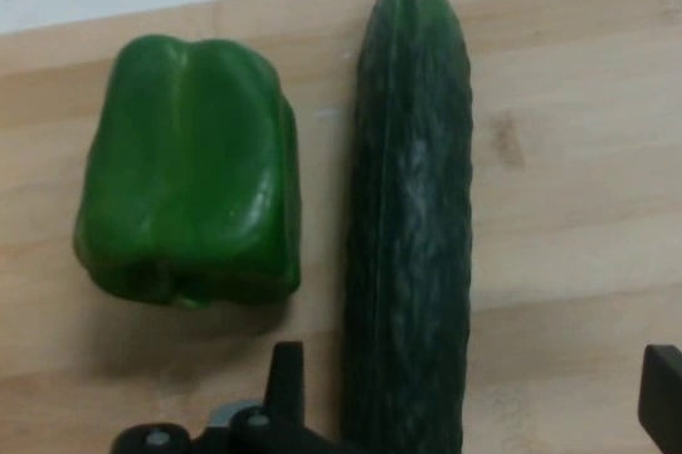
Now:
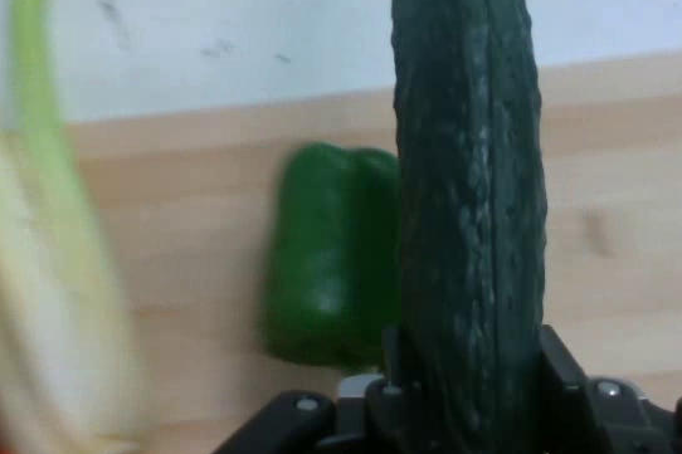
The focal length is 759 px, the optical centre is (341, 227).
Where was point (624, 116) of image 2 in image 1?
[541, 8]
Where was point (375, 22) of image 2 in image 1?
out of view
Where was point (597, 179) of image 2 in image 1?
[508, 82]
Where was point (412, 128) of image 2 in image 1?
moved
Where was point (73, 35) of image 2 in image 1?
out of view
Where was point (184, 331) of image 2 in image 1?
[28, 276]
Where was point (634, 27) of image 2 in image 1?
out of view
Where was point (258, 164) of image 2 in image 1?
hidden
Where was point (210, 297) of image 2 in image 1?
[59, 236]
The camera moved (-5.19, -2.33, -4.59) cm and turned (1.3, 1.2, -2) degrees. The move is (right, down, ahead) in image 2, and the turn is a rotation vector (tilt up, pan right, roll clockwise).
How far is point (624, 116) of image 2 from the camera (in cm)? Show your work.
Match in image 1: (541, 8)
Lens distortion: small
Without the rotation = (541, 8) rotated by (-1.3, -1.2, 2) degrees = (530, 34)
Shift in x = 530 - 624 = -94 px
Pixels from centre = 530 - 341 = 189 px
Depth = (focal length * move right - pixels from centre * move ahead) / shift = (759 * (-5.19) - 189 * (-4.59)) / (-94) = (-3939.21 - (-867.51)) / (-94) = -3071.7 / (-94) = 32.7 cm
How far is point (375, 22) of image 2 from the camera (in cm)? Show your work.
Match in image 1: out of view, so can't triangulate
Depth ~ 36.2 cm
